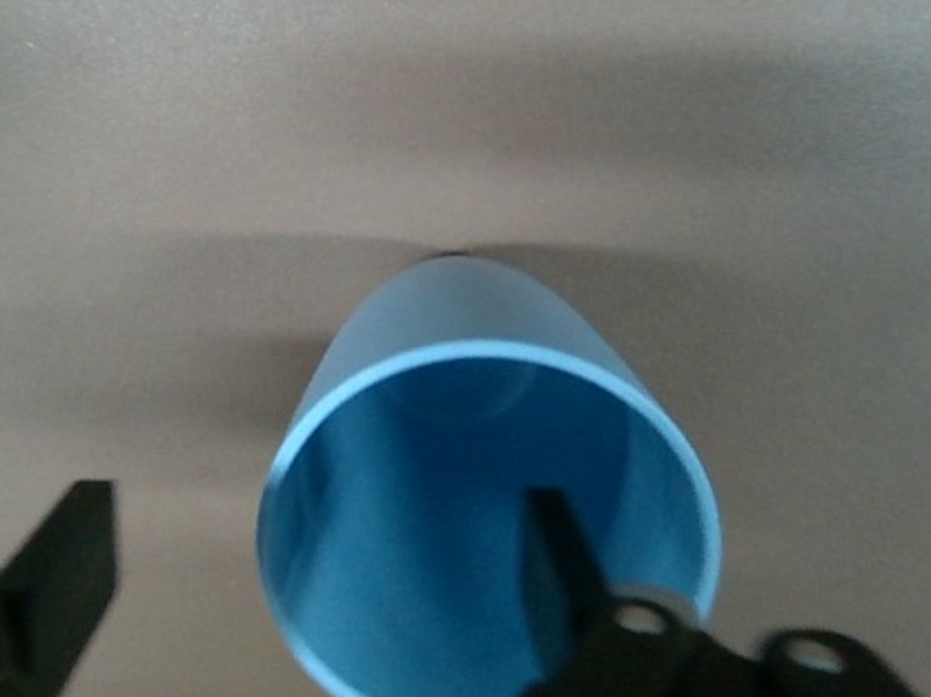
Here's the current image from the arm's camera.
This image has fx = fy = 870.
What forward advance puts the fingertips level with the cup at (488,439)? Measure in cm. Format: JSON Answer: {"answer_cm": 8.0}
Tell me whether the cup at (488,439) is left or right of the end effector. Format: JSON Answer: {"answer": "right"}
